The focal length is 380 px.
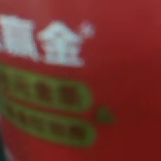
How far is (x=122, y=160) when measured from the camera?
6.0cm

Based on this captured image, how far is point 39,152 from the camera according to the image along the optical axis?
0.065m

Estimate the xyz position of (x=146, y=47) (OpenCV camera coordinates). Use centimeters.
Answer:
(0.9, -0.5, 5.1)

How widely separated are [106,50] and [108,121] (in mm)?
12

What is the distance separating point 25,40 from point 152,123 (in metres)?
0.022

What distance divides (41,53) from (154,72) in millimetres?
16

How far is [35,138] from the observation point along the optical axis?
0.210ft

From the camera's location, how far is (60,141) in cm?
6.1

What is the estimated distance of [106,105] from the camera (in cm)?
5.6

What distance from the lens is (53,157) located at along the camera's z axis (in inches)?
2.53

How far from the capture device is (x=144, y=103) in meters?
0.055

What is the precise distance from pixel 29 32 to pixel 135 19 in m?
0.015

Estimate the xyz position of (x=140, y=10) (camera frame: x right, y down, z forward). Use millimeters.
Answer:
(8, -9, 49)

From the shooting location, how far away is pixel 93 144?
6.0 cm

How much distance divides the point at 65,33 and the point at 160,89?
0.61 inches

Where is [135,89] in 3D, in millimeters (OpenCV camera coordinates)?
(8, 1, 54)

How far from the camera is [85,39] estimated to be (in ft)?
0.169

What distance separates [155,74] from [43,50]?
0.052ft
